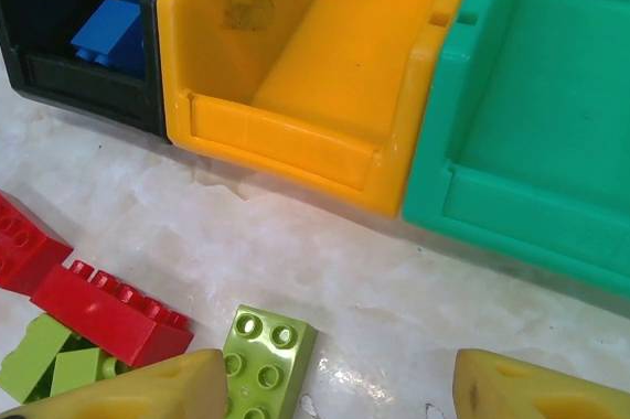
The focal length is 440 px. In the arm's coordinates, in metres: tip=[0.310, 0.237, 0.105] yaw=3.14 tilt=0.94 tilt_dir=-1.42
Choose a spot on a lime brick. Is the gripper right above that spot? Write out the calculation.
Lime brick: at (34, 363)
Going straight down, the gripper lands at: (385, 398)
Gap right in the picture ≈ -0.140 m
Gap up in the picture ≈ 0.014 m
Picture right, in the arm's axes = (cos(yaw), sin(yaw)) = (cos(3.14), sin(3.14)) = (-1.000, 0.002)
Picture up, in the arm's axes = (-sin(yaw), cos(yaw)) = (-0.002, -1.000)
Move = gap right × picture right + gap up × picture up = -0.140 × (-1.000, 0.002) + 0.014 × (-0.002, -1.000) = (0.140, -0.014) m
Target = tip + move = (0.310, 0.237) + (0.140, -0.014) = (0.450, 0.223) m
Distance to move = √(0.140² + (-0.014)²) = 0.141 m
Lined up (within 0.02 m)? 0.141 ≥ 0.02, so no
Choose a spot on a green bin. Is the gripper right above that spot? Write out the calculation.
Green bin: at (558, 214)
Going straight down, the gripper lands at: (385, 398)
Gap right in the picture ≈ 0.068 m
Gap up in the picture ≈ 0.055 m
Picture right, in the arm's axes = (cos(yaw), sin(yaw)) = (cos(3.14), sin(3.14)) = (-1.000, 0.002)
Picture up, in the arm's axes = (-sin(yaw), cos(yaw)) = (-0.002, -1.000)
Move = gap right × picture right + gap up × picture up = 0.068 × (-1.000, 0.002) + 0.055 × (-0.002, -1.000) = (-0.068, -0.055) m
Target = tip + move = (0.310, 0.237) + (-0.068, -0.055) = (0.242, 0.182) m
Distance to move = √((-0.068)² + (-0.055)²) = 0.087 m
Lined up (within 0.02 m)? 0.087 ≥ 0.02, so no
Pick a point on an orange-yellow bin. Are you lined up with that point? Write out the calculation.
Orange-yellow bin: at (283, 137)
Going straight down, the gripper lands at: (385, 398)
Gap right in the picture ≈ -0.034 m
Gap up in the picture ≈ 0.102 m
Picture right, in the arm's axes = (cos(yaw), sin(yaw)) = (cos(3.14), sin(3.14)) = (-1.000, 0.002)
Picture up, in the arm's axes = (-sin(yaw), cos(yaw)) = (-0.002, -1.000)
Move = gap right × picture right + gap up × picture up = -0.034 × (-1.000, 0.002) + 0.102 × (-0.002, -1.000) = (0.034, -0.102) m
Target = tip + move = (0.310, 0.237) + (0.034, -0.102) = (0.344, 0.135) m
Distance to move = √(0.034² + (-0.102)²) = 0.108 m
Lined up (within 0.02 m)? 0.108 ≥ 0.02, so no
